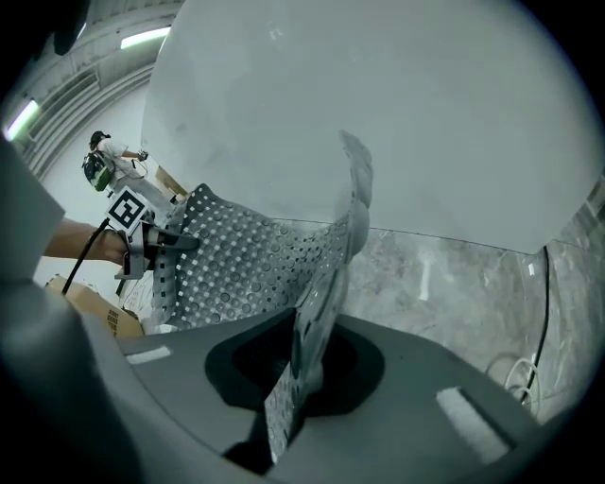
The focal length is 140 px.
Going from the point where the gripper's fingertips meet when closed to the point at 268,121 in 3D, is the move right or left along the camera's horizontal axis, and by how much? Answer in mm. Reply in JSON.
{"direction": "left", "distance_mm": 66}

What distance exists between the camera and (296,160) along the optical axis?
309mm

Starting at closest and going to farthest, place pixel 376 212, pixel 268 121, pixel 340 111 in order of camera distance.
pixel 340 111
pixel 268 121
pixel 376 212

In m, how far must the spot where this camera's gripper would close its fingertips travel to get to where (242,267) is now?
0.19

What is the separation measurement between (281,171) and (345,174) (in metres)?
0.17

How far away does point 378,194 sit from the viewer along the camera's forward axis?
0.961 feet

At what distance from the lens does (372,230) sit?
384mm

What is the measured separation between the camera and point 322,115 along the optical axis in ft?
0.67

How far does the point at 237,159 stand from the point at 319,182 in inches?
10.23

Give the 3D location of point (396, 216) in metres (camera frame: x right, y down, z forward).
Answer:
(0.232, -0.063, 0.318)

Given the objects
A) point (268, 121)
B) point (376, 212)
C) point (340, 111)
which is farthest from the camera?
point (376, 212)

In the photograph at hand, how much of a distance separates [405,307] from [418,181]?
0.27 meters

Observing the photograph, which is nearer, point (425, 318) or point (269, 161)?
point (425, 318)

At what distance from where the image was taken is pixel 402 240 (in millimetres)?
345

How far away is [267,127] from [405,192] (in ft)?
1.08

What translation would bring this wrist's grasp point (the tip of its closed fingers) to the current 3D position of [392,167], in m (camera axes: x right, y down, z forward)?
(0.177, -0.193, 0.123)

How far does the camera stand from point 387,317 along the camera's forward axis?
27.3 centimetres

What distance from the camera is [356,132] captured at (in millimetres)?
207

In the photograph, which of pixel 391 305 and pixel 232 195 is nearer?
pixel 391 305

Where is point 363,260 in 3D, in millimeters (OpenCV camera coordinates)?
(154, 49, 350)

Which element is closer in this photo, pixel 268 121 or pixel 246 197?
pixel 268 121

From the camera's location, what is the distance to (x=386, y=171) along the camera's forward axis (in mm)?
242

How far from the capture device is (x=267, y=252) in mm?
275

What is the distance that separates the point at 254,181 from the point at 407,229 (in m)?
0.48

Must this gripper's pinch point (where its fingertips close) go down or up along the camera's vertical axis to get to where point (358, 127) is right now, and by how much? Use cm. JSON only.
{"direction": "up", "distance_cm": 24.8}

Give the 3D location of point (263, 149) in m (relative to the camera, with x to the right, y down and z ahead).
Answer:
(-0.101, -0.229, 0.316)

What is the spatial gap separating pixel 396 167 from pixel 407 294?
276 millimetres
